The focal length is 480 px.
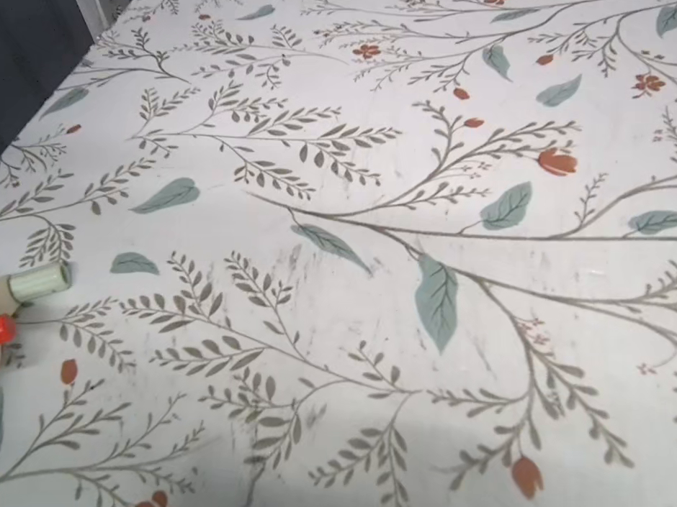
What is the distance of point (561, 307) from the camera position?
6.79 inches

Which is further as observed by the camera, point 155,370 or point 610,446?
point 155,370

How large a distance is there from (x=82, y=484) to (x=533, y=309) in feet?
0.516

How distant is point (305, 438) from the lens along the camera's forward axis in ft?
0.485

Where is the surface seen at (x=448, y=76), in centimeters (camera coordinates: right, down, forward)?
(5.7, -8.6, 26.5)

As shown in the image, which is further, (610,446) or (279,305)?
(279,305)

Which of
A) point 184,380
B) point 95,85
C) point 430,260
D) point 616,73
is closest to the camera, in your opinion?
point 184,380

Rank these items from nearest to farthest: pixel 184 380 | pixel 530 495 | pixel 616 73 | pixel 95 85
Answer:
pixel 530 495
pixel 184 380
pixel 616 73
pixel 95 85

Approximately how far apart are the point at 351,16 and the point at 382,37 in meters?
0.035

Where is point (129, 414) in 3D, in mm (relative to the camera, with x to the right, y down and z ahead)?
(-70, 51, 156)

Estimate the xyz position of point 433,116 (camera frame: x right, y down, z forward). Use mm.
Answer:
(45, -62, 245)

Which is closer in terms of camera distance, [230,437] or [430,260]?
[230,437]

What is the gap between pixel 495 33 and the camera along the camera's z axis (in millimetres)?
288

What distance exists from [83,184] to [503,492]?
218 millimetres

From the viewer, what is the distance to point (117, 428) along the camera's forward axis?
0.503 ft

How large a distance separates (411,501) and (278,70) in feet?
0.747

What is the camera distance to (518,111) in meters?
0.242

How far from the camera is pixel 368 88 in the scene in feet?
0.869

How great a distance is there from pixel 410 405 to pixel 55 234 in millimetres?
171

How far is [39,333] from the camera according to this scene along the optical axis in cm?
17.9

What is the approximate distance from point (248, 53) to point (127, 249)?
152mm

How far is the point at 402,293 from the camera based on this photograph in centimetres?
18.0

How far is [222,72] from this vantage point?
0.288 metres
